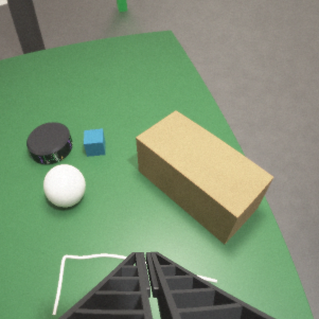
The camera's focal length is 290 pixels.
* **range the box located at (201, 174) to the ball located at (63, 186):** 19.6 centimeters.
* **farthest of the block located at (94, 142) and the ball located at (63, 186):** The block.
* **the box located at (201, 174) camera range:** 39.0 centimeters.
